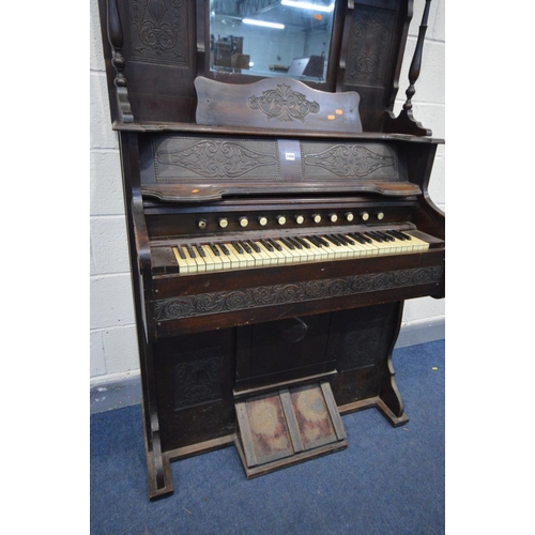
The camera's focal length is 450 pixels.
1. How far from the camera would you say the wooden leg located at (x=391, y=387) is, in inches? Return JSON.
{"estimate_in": 78.1}
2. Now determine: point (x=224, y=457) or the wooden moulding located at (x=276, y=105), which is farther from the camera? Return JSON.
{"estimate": "point (x=224, y=457)"}
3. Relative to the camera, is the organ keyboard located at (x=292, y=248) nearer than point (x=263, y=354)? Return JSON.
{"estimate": true}
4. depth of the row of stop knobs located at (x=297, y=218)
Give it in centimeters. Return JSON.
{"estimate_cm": 151.0}
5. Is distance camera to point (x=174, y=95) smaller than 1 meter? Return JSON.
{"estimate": false}
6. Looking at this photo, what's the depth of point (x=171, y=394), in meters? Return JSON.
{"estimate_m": 1.640}
